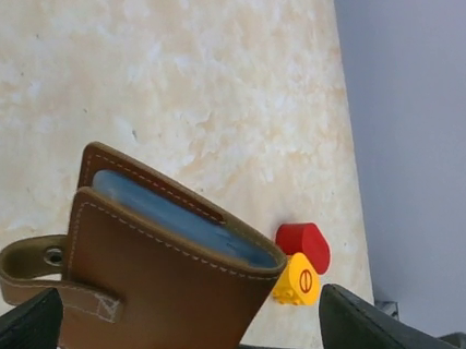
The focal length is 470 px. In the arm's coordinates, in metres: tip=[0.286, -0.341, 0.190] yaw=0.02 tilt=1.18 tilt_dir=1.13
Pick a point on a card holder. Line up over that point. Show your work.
Card holder: at (160, 286)
Spot straight below the gripper: (119, 294)
Gap right in the picture ≈ 0.006 m
Gap up in the picture ≈ 0.003 m
Picture right, in the arm's axes = (cos(yaw), sin(yaw)) = (cos(0.02), sin(0.02)) = (1.000, 0.020)
Picture up, in the arm's axes = (-sin(yaw), cos(yaw)) = (-0.020, 1.000)
Move = gap right · picture right + gap up · picture up = 0.006 · (1.000, 0.020) + 0.003 · (-0.020, 1.000) = (0.006, 0.003) m
Target = tip + move = (0.286, -0.341) + (0.006, 0.003) = (0.292, -0.338) m
Distance to move = √(0.006² + 0.003²) = 0.007 m
Already lined up (within 0.02 m)? 0.007 < 0.02, so yes
